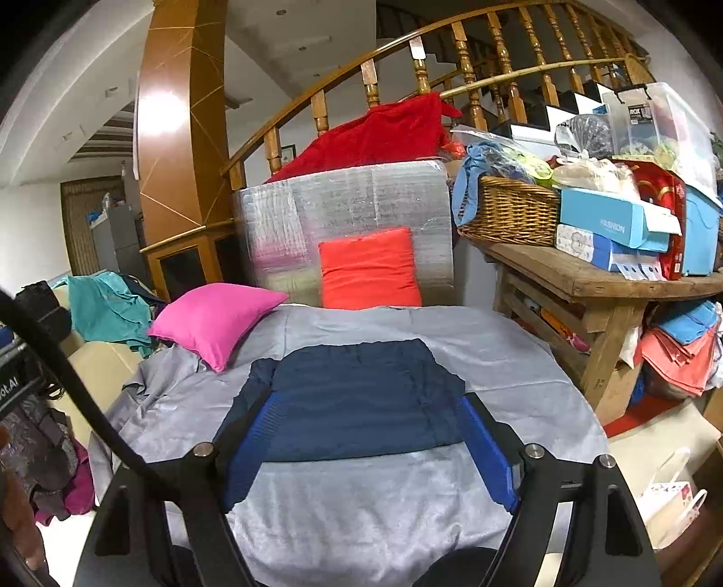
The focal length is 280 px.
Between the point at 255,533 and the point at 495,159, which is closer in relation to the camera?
the point at 255,533

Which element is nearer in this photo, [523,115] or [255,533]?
[255,533]

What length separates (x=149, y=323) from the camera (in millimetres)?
833

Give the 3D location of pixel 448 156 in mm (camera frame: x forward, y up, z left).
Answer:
(845, 581, -298)

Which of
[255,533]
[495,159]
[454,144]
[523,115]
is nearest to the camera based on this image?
[255,533]

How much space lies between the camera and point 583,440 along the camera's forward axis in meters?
0.38

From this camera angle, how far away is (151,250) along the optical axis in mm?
1033

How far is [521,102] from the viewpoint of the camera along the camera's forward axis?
0.95 meters

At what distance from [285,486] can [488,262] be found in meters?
1.25

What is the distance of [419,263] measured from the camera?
1251 mm

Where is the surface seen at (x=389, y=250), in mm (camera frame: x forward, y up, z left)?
(1155, 287, -102)

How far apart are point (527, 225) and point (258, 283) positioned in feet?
4.02

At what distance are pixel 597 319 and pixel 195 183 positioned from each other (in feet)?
4.92

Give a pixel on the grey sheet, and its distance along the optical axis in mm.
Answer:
[375,501], 368 mm

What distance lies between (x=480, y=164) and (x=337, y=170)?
2.069 ft

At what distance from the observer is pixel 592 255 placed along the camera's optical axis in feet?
1.79

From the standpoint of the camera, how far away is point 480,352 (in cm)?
70.7

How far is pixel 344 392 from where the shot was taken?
1.791 feet
